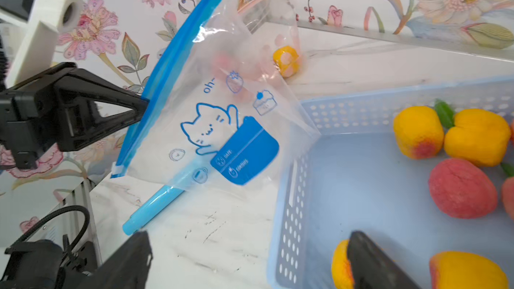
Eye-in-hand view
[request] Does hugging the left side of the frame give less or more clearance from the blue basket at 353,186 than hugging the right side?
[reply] more
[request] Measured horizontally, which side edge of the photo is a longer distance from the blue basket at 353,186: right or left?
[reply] left
